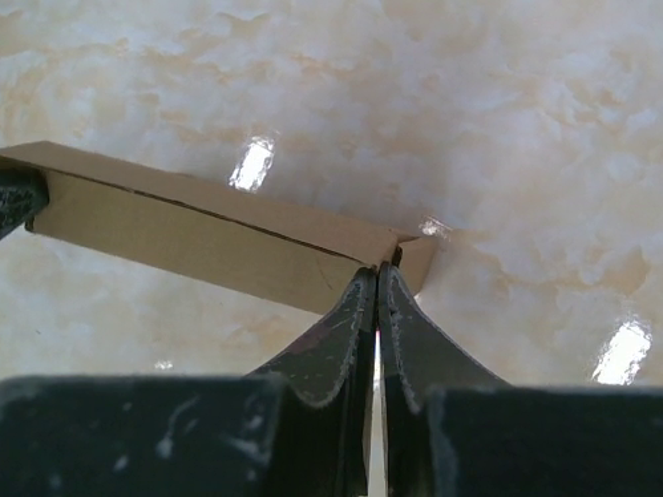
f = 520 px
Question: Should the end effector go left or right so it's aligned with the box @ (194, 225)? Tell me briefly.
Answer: Left, no doubt.

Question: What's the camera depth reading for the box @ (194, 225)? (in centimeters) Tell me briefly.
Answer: The camera is 16 cm from the box @ (194, 225).

